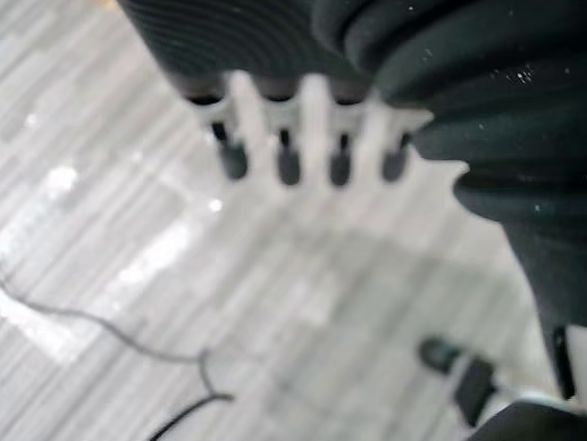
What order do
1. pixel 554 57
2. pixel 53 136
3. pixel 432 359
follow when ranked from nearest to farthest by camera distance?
pixel 554 57, pixel 432 359, pixel 53 136

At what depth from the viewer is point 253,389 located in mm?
522

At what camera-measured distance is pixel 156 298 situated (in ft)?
1.93

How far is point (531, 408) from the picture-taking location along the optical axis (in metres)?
0.09

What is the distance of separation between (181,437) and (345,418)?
25.6cm

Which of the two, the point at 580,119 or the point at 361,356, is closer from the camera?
the point at 580,119

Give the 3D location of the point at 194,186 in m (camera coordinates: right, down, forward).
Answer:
(-0.185, -0.062, 0.657)

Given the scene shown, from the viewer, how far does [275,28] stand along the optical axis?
76 mm

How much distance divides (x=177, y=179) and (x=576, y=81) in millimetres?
660

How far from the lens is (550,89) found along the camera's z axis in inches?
2.83

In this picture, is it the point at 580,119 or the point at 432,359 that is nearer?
the point at 580,119

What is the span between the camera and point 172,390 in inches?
21.07

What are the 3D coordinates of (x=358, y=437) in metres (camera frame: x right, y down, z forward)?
(0.097, 0.321, 0.485)

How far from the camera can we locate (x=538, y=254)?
0.10 metres

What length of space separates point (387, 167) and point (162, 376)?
0.54 meters

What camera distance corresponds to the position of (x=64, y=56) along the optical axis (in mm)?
807

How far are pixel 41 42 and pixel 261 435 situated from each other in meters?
0.96

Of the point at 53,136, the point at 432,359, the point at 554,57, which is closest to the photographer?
the point at 554,57

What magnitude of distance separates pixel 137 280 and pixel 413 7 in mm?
636

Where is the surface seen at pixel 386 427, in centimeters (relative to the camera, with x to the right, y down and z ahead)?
(13.9, 30.8, 48.5)

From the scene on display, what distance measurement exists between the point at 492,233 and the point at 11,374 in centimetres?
84.2

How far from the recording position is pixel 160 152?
0.69m

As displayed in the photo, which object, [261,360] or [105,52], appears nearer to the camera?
[261,360]
